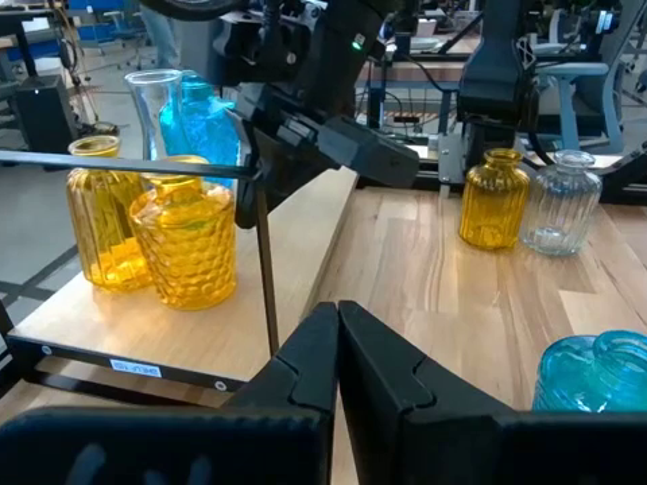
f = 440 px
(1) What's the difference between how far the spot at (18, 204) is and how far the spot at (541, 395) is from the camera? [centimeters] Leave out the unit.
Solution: 238.1
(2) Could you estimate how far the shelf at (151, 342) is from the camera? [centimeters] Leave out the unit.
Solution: 29.1
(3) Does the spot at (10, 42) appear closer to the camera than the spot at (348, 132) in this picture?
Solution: no
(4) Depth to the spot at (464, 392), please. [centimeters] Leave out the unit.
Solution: 6.3
